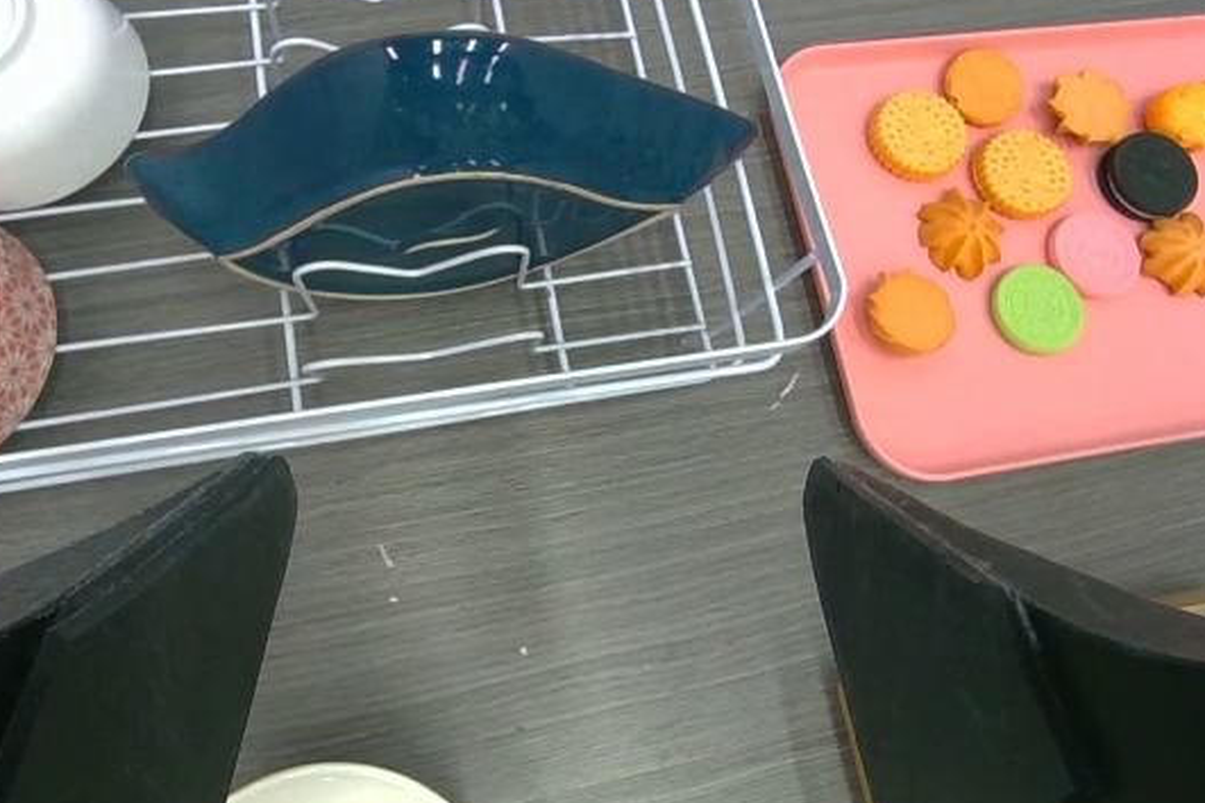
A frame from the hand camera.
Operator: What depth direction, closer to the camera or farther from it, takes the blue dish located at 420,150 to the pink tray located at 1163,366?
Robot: Farther
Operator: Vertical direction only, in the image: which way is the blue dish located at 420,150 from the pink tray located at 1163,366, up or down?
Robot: Up
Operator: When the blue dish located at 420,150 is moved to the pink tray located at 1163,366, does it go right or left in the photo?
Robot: Right
